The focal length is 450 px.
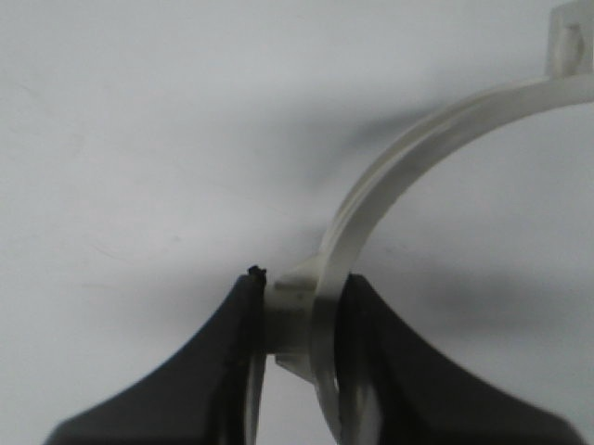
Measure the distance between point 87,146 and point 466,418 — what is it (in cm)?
17.9

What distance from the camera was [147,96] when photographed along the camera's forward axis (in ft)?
0.621

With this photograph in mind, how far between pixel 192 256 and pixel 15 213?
7.8 centimetres

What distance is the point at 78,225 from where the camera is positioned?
0.640 feet

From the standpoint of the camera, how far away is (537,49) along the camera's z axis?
179 mm

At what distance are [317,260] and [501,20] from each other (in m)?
0.124

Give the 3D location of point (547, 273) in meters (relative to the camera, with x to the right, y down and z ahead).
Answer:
(0.101, 0.029, 0.186)

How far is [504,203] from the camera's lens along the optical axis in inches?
7.28

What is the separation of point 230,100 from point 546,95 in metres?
0.119

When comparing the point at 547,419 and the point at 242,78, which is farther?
the point at 242,78

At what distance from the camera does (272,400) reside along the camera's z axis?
0.197 m

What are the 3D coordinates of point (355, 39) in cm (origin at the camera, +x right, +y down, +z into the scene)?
(2.3, -6.5, 18.3)

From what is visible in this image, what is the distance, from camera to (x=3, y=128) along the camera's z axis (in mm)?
194

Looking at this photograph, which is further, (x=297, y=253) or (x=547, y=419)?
(x=297, y=253)

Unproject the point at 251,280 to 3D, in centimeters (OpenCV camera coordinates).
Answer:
(-1.2, 2.1, 12.0)

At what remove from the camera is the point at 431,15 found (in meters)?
0.181

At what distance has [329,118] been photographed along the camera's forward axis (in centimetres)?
18.6

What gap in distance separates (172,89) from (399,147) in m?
0.105

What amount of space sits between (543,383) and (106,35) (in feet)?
0.757

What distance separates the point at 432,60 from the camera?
182mm
